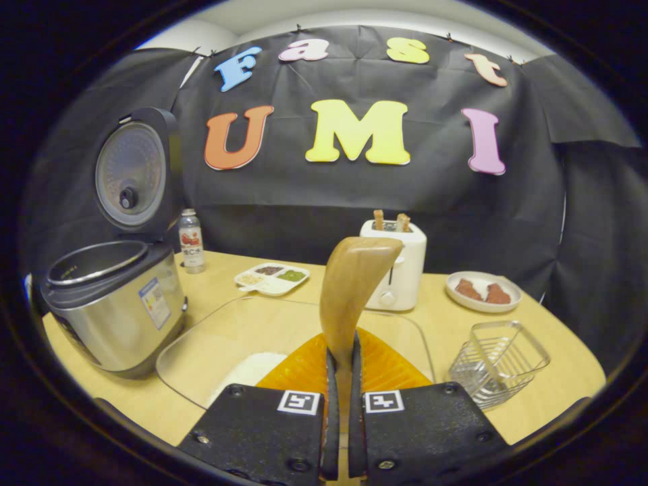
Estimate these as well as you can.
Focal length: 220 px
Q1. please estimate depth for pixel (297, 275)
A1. 54.0 centimeters

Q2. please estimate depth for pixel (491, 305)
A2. 32.0 centimeters

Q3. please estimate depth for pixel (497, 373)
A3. 10.2 centimeters

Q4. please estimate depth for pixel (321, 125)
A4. 64.8 centimeters

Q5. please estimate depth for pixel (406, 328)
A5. 31.9 centimeters

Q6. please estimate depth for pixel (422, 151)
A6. 60.9 centimeters

